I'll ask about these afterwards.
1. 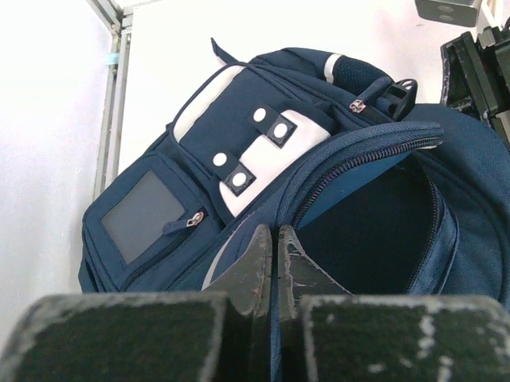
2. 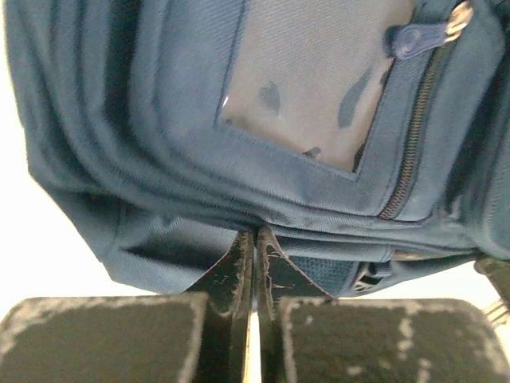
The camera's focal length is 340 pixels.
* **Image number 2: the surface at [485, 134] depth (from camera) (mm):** 196
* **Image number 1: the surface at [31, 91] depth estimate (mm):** 444
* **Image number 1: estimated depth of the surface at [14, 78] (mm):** 423
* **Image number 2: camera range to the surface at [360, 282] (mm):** 223
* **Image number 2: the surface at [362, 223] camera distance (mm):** 181
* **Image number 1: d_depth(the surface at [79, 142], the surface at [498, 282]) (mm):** 323
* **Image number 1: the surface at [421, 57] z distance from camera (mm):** 441
